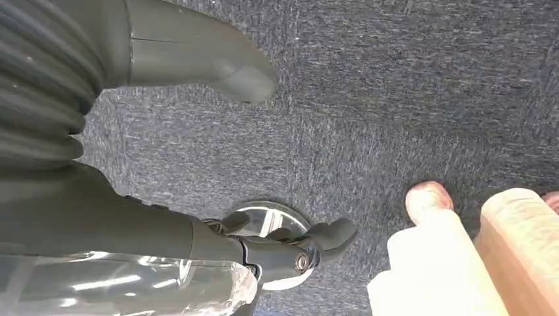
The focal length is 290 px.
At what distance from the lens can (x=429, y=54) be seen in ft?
2.068

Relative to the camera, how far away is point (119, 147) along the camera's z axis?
0.900 m

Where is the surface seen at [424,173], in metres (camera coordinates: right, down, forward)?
(0.375, 0.036, 0.739)

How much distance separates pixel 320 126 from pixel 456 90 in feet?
1.062

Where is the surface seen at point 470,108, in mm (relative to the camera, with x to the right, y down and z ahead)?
(442, -118, 658)

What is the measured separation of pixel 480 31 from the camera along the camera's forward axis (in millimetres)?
595

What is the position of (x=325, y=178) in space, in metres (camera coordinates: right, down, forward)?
(0.126, 0.052, 0.802)

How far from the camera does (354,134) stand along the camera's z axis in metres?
0.736

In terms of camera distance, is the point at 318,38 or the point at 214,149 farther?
the point at 214,149

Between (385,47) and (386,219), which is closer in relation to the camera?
(385,47)

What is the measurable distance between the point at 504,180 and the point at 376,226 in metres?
0.338

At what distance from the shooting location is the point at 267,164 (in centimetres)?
82.2

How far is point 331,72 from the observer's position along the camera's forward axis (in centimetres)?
68.6

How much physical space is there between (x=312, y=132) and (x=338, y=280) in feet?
1.689

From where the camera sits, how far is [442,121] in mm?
680

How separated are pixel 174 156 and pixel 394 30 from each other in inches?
26.97

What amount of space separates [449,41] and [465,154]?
0.898ft

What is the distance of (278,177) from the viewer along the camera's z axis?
830 mm

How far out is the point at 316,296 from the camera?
38.78 inches

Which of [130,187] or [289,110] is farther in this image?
[130,187]

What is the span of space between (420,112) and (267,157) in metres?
0.408
